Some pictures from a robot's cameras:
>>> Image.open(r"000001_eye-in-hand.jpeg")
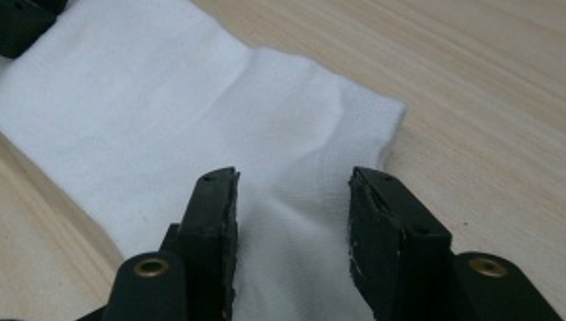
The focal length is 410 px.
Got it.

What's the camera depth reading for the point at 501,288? Approx. 0.063 metres.
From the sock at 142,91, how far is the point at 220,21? Approx. 0.049 metres.
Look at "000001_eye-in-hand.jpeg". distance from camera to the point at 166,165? Approx. 0.120 metres.
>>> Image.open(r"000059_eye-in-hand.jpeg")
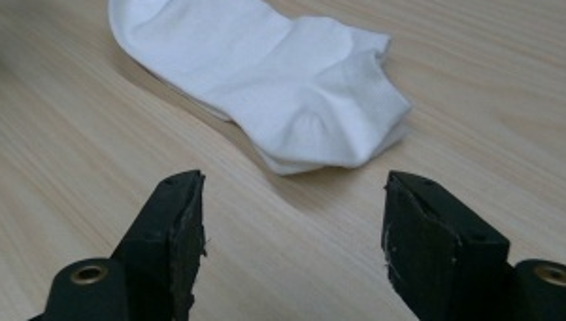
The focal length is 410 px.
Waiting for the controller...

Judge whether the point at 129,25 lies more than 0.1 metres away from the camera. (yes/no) Yes.
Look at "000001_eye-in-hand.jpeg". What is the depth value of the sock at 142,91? Approx. 0.140 metres.
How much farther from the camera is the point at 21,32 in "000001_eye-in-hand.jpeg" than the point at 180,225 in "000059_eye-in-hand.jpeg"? 0.067 metres.
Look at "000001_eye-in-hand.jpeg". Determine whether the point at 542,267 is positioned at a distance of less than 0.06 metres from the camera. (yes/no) No.
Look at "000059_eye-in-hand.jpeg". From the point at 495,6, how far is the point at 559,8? Approx. 0.035 metres.
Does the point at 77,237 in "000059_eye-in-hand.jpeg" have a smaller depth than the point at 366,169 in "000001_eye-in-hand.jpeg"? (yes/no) No.
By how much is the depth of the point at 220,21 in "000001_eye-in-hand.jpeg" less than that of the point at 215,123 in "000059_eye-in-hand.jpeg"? 0.033 metres.
